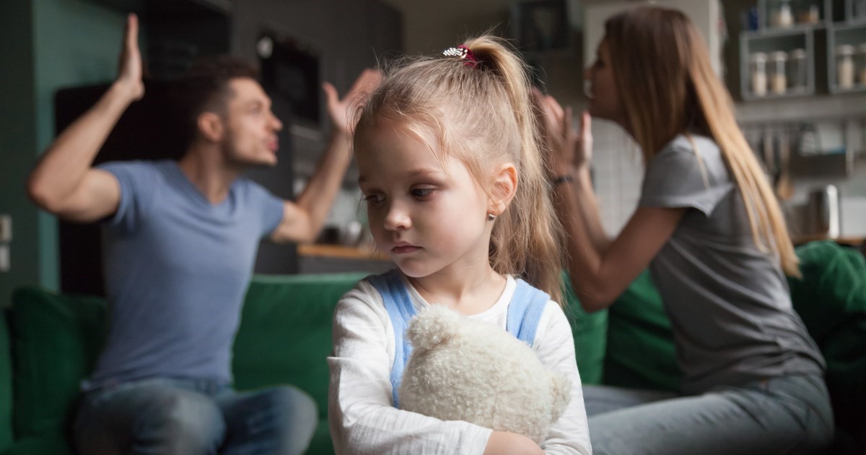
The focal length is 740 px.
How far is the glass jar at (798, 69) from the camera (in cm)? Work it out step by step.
Endpoints: (797, 48), (797, 91)
Actual span ≈ 26.3 cm
Span in pixels = 91 - 48 = 43 px
Distance = focal length * actual span / span in pixels = 740 * 26.3 / 43 = 452.6 cm
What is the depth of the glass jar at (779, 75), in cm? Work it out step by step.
Endpoints: (778, 50), (777, 95)
Actual span ≈ 27.9 cm
Span in pixels = sqrt((778 - 777)^2 + (95 - 50)^2) = 45 px
Distance = focal length * actual span / span in pixels = 740 * 27.9 / 45 = 458.8 cm
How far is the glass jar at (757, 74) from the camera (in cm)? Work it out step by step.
Endpoints: (759, 52), (758, 97)
Actual span ≈ 28.1 cm
Span in pixels = sqrt((759 - 758)^2 + (97 - 52)^2) = 45 px
Distance = focal length * actual span / span in pixels = 740 * 28.1 / 45 = 462.1 cm
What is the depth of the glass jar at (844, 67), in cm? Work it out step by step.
Endpoints: (844, 44), (845, 89)
Actual span ≈ 27.3 cm
Span in pixels = sqrt((845 - 844)^2 + (89 - 44)^2) = 45 px
Distance = focal length * actual span / span in pixels = 740 * 27.3 / 45 = 448.9 cm
